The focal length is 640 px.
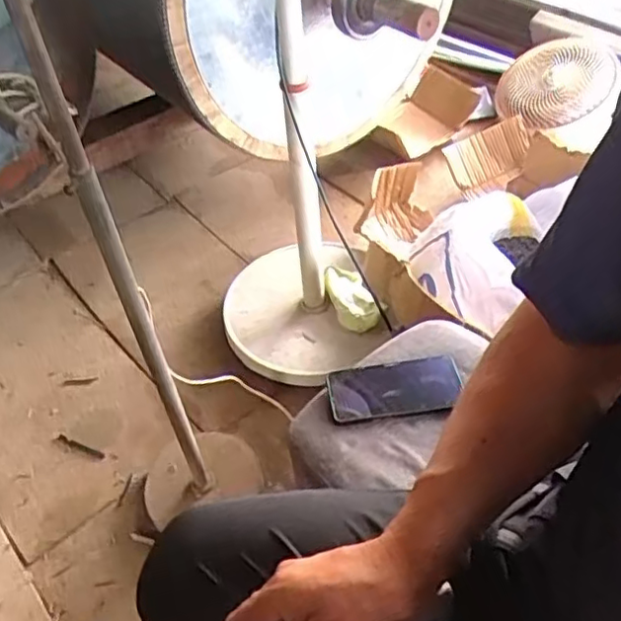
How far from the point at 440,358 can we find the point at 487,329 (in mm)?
140

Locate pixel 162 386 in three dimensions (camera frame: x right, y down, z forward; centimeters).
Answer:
(-18.5, 9.5, 80.7)

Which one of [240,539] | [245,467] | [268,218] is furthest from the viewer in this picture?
[268,218]

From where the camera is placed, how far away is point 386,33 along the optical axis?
1287 mm

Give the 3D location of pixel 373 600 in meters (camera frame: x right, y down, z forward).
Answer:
(0.037, 0.172, 0.379)

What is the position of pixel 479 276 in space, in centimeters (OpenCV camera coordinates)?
(26.7, -5.3, 101.0)

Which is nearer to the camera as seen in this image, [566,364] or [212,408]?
[566,364]

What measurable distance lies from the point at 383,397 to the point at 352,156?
2.533ft

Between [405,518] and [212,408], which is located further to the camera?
[212,408]

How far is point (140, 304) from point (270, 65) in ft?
2.115

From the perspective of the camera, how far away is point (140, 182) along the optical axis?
5.032 ft

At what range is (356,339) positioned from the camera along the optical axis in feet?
3.683

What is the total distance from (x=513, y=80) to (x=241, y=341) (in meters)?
0.938

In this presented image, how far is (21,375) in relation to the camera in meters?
1.121

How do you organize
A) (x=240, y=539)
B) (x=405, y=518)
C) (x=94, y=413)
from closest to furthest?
1. (x=405, y=518)
2. (x=240, y=539)
3. (x=94, y=413)

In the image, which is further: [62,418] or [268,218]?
[268,218]

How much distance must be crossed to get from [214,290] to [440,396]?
0.634 meters

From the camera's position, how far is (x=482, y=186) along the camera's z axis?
137.0cm

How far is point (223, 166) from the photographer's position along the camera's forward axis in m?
1.494

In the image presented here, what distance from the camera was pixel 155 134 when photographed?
1.619 meters

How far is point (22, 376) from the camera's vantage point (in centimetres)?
111.9

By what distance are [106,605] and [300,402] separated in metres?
0.405

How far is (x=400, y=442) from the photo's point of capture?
735mm
